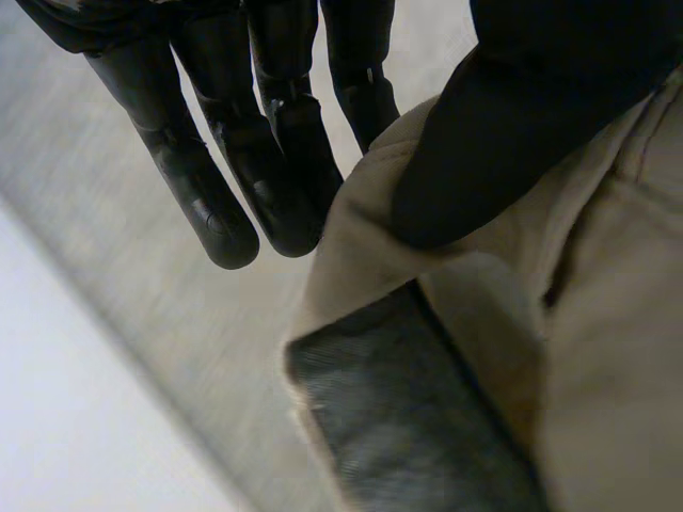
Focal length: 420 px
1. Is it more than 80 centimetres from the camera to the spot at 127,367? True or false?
False.
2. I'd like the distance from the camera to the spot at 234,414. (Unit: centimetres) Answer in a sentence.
In this image, the depth of the spot at 234,414 is roughly 62 centimetres.
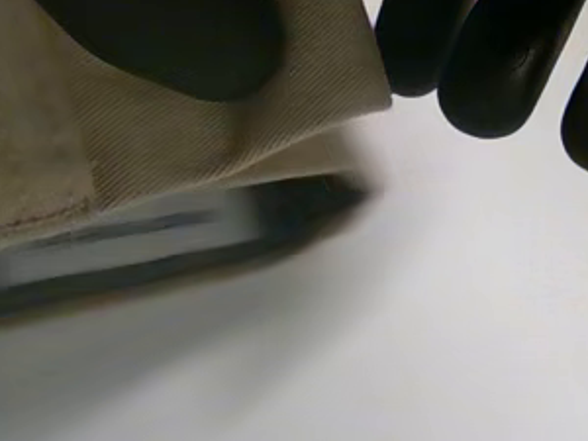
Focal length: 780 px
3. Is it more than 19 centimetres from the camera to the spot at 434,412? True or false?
True.
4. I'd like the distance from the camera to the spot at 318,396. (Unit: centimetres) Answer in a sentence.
In this image, the depth of the spot at 318,396 is roughly 32 centimetres.
